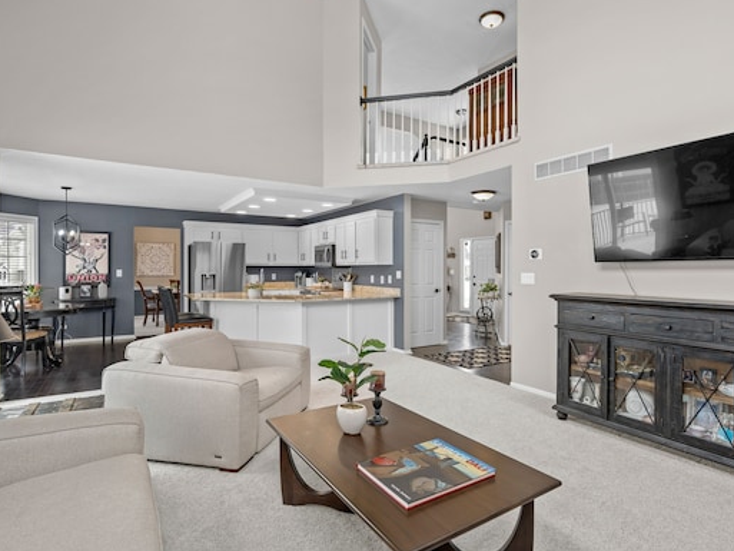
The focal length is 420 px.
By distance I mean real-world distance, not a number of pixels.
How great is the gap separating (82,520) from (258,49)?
18.3 feet

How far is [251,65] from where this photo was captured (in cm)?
547

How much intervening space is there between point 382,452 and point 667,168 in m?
2.83

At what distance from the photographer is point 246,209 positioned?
7.93 m

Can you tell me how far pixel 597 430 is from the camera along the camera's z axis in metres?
3.25

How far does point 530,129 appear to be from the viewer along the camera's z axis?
14.2ft

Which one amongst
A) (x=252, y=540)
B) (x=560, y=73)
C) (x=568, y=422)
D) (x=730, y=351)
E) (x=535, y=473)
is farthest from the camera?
(x=560, y=73)

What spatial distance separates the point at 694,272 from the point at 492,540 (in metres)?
2.49

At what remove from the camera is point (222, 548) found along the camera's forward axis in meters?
1.88

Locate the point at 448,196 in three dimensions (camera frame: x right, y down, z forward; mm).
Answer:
(1344, -1281, 6868)

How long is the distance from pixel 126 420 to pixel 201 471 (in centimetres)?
90

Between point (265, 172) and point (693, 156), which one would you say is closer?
point (693, 156)

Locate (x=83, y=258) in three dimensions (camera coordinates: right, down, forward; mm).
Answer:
(-5122, -304, 7923)

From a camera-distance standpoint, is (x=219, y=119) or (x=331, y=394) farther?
(x=219, y=119)

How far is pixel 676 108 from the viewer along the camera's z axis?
3.14 metres

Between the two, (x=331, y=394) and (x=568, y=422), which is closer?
(x=568, y=422)

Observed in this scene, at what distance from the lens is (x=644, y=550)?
1.80 metres

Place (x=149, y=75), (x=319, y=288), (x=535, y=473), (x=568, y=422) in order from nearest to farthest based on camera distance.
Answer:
(x=535, y=473), (x=568, y=422), (x=149, y=75), (x=319, y=288)

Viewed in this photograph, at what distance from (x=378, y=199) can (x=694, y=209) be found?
190 inches

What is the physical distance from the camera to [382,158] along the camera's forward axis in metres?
6.04

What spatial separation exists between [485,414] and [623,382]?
113 centimetres

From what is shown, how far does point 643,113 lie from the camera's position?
3.35 metres

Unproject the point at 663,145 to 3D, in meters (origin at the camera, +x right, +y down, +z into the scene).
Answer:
(2.32, -1.02, 3.21)
